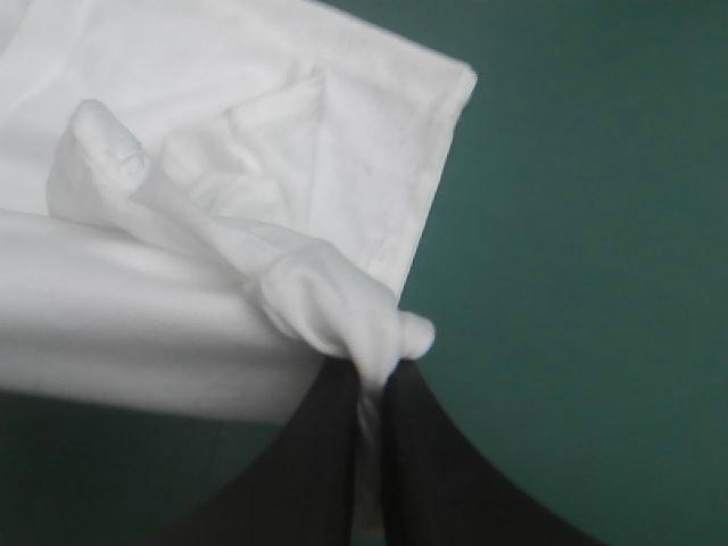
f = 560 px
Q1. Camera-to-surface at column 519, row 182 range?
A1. 27.9 cm

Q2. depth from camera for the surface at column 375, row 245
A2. 26.6 cm

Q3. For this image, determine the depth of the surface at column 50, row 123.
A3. 24.9 cm

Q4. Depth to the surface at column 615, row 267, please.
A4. 27.8 cm

